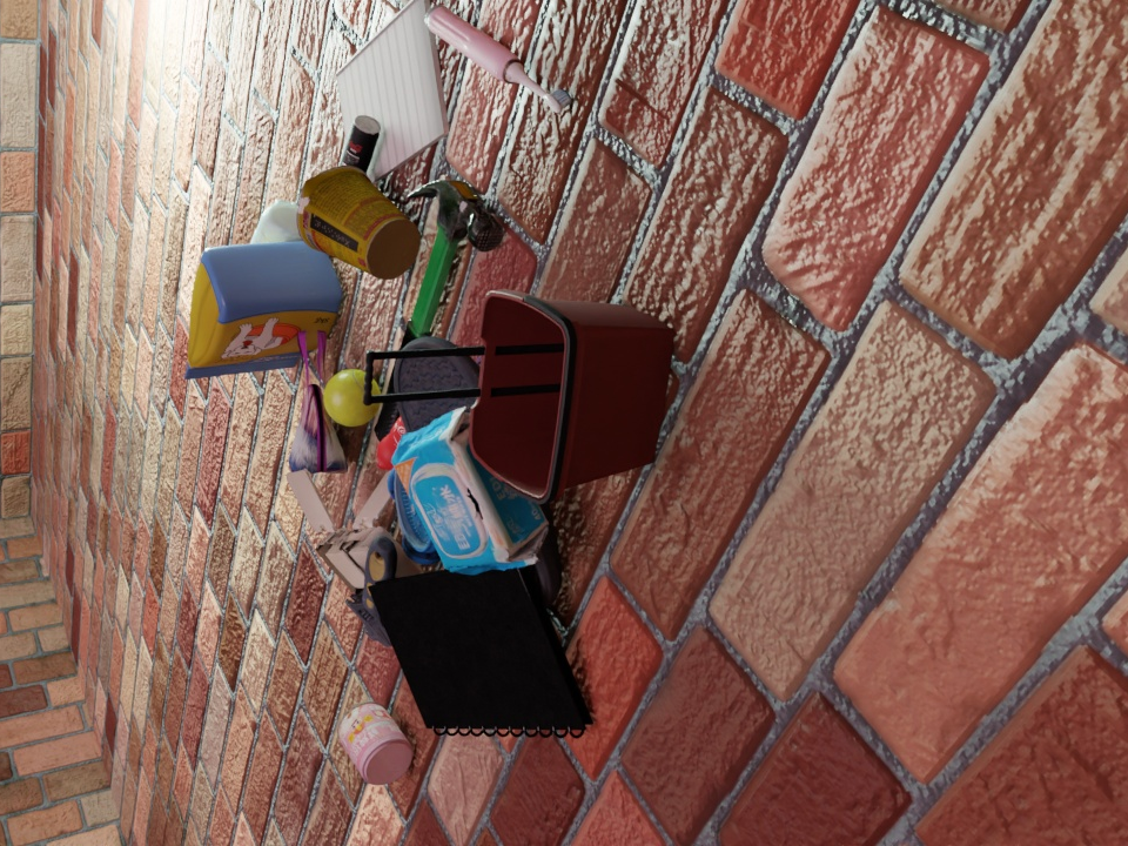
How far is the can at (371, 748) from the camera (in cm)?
126.9
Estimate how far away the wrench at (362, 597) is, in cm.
117.7
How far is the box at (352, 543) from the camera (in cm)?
121.7
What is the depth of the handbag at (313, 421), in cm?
129.3
